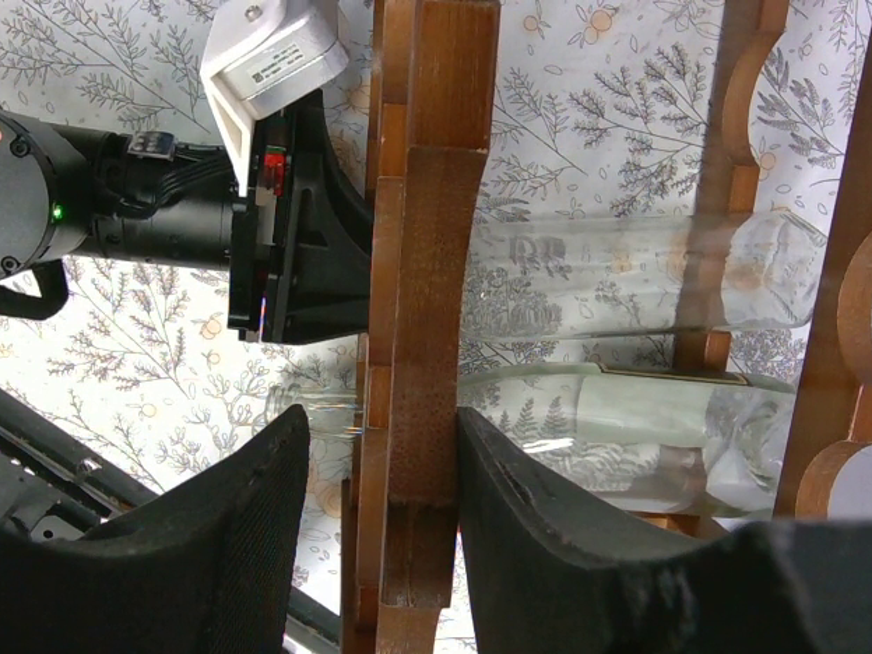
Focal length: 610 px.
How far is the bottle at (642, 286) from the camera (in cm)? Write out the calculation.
Actual size ≈ 7.5 cm
Endpoints: (641, 218), (644, 333)
Size in the image = sqrt((644 - 641)^2 + (333 - 218)^2) = 115 px
Distance from the camera = focal length * actual size / size in the image = 610 * 7.5 / 115 = 39.8 cm
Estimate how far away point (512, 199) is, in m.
0.376
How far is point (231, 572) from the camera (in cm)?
7.3
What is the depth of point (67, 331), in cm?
37.3
